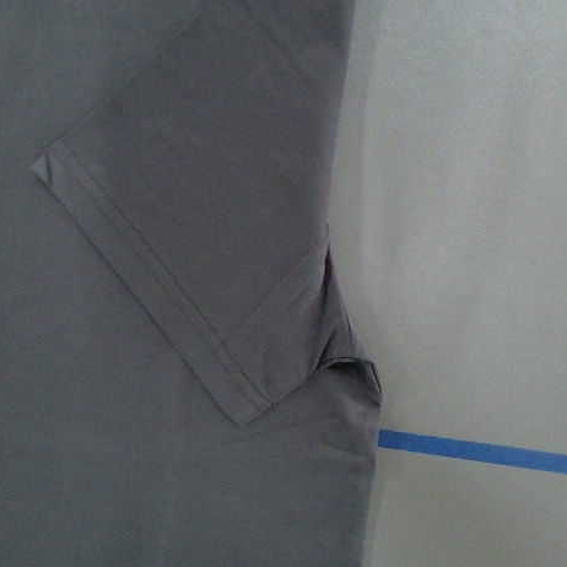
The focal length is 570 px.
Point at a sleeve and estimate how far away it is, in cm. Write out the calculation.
Position in the image: (193, 177)
Edges: (187, 23), (215, 400)
Size in pixels = sqrt((215 - 187)**2 + (400 - 23)**2) = 378 px
Physical size ~ 19.3 cm
Depth = focal length * physical size / size in pixels = 570 * 19.3 / 378 = 29.1 cm
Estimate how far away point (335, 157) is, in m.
0.284
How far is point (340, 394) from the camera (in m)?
0.294
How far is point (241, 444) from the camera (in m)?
0.300
